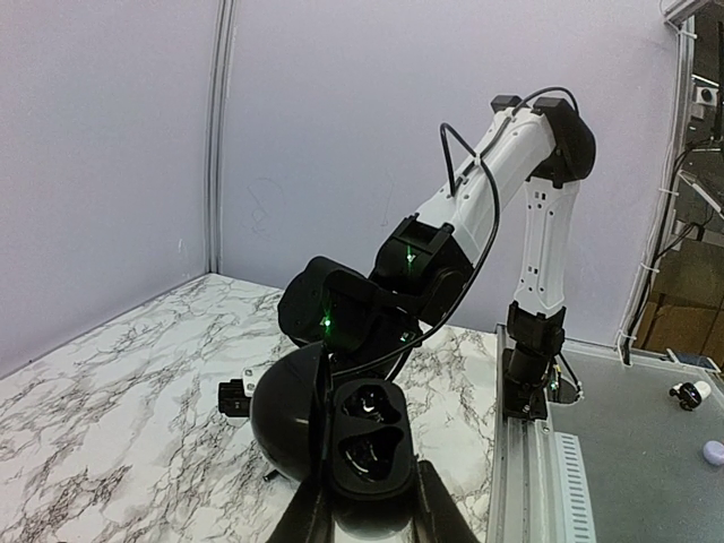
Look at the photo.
Query: Taking the black charging case at (x=364, y=434) as the reference, how far behind it is point (x=324, y=247) in depth (inches)? Number only.
Result: 30.7
Query: Of point (x=302, y=86) and point (x=536, y=466), which sits deeper in the scene?
Result: point (x=302, y=86)
Query: Is point (x=532, y=489) nearer than 10 inches to the camera or not?
Result: nope
Query: camera distance: point (x=456, y=442) less than point (x=440, y=275)?
Result: nope
Query: If you stretched a string from point (x=324, y=247) straight to the black charging case at (x=364, y=434), how long would it be (inches)? Number only.
Result: 31.3
Query: Find the depth of point (x=200, y=296). (Unit: inches) Number only.
Result: 30.6
Query: Can you estimate how far point (x=302, y=86) is from point (x=456, y=442) (inches)? Number only.
Result: 29.7
Query: What is the direct line distance between point (x=200, y=296) and point (x=440, y=275) (inches)? Number only.
Result: 24.7
